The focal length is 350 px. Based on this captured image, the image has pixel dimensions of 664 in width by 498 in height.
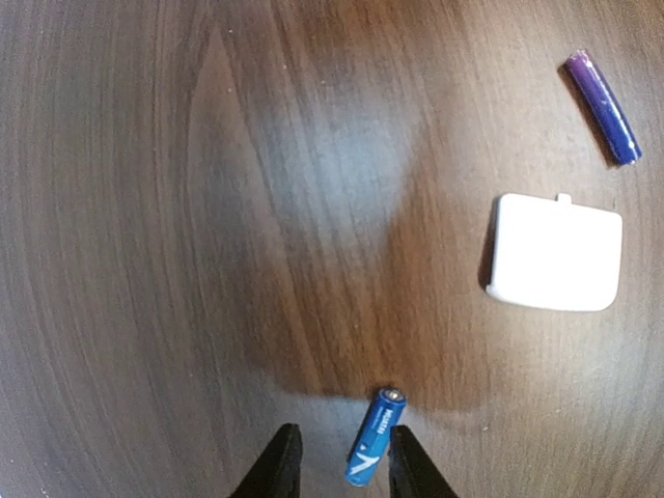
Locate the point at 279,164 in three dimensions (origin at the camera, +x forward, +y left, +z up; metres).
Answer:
(0.115, 0.021, 0.033)

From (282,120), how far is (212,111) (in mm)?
29

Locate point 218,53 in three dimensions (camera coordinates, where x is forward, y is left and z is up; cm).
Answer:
(11.3, 4.7, 7.9)

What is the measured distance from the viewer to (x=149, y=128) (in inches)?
4.75

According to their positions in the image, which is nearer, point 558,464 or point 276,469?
point 276,469

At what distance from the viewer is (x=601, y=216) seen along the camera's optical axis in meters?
0.097

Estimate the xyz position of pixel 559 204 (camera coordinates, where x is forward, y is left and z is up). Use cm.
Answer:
(9.9, -7.2, 1.8)

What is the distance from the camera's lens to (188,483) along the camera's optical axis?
142mm

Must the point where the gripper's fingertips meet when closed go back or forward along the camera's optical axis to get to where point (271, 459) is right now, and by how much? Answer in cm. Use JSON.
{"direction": "back", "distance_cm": 2.1}

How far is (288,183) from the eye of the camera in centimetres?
11.5

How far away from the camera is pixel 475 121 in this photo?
0.104 metres

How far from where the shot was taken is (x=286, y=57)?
0.361 ft

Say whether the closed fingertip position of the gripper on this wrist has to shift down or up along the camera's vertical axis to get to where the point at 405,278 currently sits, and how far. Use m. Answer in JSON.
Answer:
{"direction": "up", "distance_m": 0.047}

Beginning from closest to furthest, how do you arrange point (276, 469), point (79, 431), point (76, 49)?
1. point (276, 469)
2. point (76, 49)
3. point (79, 431)

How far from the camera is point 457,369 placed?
115 millimetres

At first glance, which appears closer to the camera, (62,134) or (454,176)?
(454,176)

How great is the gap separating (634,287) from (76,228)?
0.790ft

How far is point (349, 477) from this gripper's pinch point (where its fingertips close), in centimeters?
3.9

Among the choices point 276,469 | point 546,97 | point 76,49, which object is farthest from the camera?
point 76,49

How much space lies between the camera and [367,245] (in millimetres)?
114

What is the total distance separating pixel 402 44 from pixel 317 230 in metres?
0.072

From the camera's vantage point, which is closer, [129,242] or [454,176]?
[454,176]

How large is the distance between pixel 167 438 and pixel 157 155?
12.9 centimetres

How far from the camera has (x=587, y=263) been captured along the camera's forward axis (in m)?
0.099

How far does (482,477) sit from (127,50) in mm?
243

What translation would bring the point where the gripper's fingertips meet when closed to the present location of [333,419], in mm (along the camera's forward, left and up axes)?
(31, 4, -8)

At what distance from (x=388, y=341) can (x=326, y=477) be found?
69mm
